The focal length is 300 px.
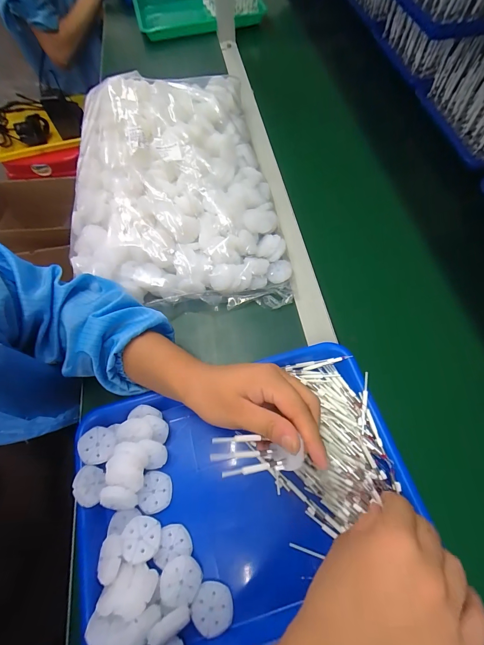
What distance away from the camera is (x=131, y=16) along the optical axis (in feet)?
2.574

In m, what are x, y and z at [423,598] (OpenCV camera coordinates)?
(0.117, 0.178, 0.192)

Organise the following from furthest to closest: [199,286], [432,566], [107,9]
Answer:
[107,9]
[199,286]
[432,566]

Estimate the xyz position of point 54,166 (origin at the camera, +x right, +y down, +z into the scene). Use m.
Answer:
(-0.539, -0.450, 0.859)

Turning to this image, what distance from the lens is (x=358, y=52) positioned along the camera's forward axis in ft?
2.863

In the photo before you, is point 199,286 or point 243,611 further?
point 199,286

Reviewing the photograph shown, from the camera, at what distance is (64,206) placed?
93.2 centimetres

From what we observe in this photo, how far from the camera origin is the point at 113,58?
0.861 meters

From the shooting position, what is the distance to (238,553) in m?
0.303

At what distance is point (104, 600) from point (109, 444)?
13.2cm

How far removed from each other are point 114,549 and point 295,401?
222 mm

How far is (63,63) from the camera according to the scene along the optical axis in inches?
31.79

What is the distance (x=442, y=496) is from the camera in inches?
26.24

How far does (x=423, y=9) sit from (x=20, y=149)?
1.037 metres

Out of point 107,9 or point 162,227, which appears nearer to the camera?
point 162,227

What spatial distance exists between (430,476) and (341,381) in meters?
0.560

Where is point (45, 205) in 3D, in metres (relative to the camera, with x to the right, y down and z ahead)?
(-0.610, -0.362, 0.926)

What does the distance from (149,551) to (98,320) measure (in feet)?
0.758

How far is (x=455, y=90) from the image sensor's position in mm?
557

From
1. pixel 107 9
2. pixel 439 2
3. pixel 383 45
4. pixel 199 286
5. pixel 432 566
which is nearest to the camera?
pixel 432 566

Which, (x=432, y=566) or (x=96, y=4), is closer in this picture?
(x=432, y=566)

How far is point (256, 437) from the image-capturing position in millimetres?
259

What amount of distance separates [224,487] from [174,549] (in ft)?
0.238
